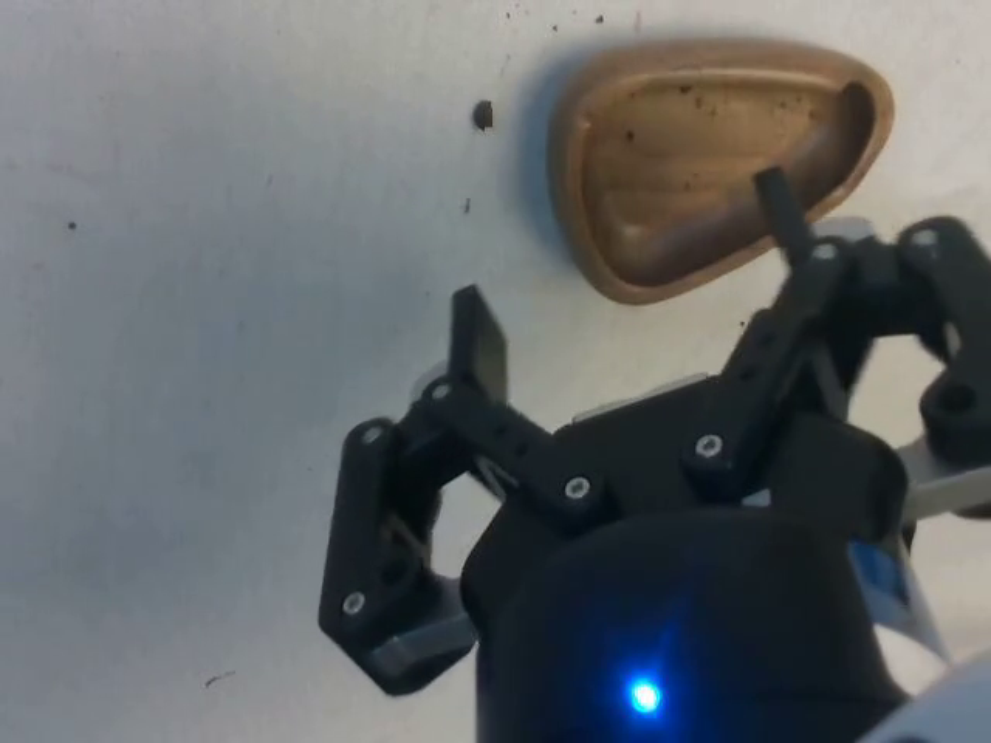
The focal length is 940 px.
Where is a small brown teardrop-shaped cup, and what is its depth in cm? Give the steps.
Location: (666, 127)
Endpoints: (556, 211), (875, 71)
Apparent span = √((875 − 556)² + (211 − 71)²) = 348 px
True span ≈ 9.4 cm
Depth = focal length × true span / apparent span = 940 × 9.4 / 348 = 25.4 cm
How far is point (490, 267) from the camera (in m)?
0.30
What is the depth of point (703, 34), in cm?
26.2
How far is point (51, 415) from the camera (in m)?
0.32
